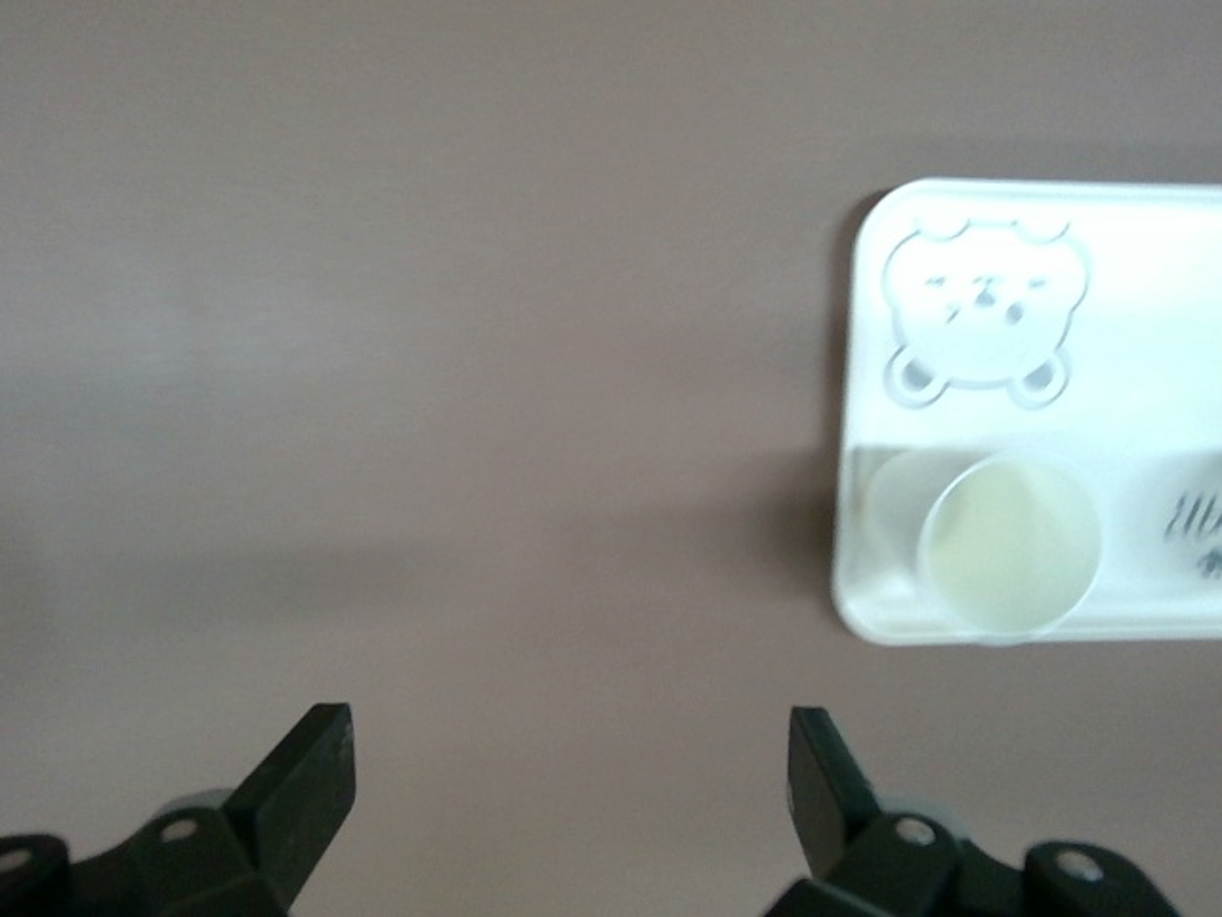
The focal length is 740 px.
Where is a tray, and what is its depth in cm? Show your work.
Location: (1037, 319)
Edges: (1027, 182), (1027, 639)
Size in the image = 639 - 182 = 457 px
True size ≈ 20.6 cm
Distance from the camera = focal length × true size / size in the image = 740 × 20.6 / 457 = 33.4 cm
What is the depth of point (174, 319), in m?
0.332
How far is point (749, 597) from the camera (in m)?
0.371
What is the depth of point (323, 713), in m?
0.144
